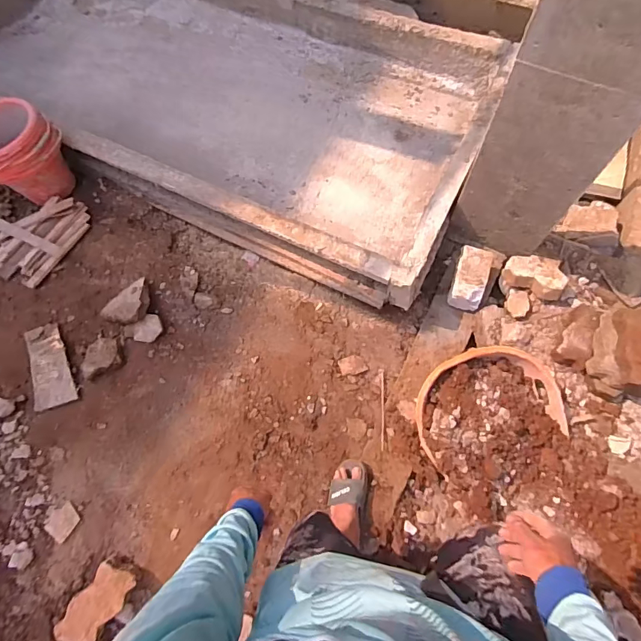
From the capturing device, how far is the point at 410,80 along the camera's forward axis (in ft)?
6.307

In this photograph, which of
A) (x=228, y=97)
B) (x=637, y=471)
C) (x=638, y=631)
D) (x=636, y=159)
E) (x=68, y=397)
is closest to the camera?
(x=638, y=631)

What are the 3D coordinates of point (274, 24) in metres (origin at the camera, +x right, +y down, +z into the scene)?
(-0.221, -1.437, 2.029)

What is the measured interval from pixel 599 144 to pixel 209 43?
6.163 feet

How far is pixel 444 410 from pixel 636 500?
1.987 feet

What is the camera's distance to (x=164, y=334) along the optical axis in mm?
1544

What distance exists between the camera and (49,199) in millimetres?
1692

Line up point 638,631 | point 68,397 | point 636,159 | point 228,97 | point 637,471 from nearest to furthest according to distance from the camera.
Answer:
1. point 638,631
2. point 637,471
3. point 68,397
4. point 636,159
5. point 228,97

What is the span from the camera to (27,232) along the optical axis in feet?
5.241

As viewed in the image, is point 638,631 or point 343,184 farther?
point 343,184

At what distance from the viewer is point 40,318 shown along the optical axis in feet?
5.071

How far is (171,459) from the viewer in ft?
4.526

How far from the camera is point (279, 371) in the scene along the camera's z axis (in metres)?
1.513

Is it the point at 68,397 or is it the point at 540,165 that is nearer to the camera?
the point at 540,165

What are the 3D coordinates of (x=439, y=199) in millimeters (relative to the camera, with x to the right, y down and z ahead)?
(402, -412, 1438)

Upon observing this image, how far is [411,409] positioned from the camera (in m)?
1.426

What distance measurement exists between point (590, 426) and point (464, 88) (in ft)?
4.804

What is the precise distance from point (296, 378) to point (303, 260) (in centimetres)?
41.8

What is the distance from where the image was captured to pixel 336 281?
1.525 m

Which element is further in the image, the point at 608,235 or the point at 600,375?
the point at 608,235

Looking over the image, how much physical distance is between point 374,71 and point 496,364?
4.756 feet

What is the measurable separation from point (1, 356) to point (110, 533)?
27.66 inches

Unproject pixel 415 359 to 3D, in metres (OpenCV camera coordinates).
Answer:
(0.334, 0.134, 1.513)
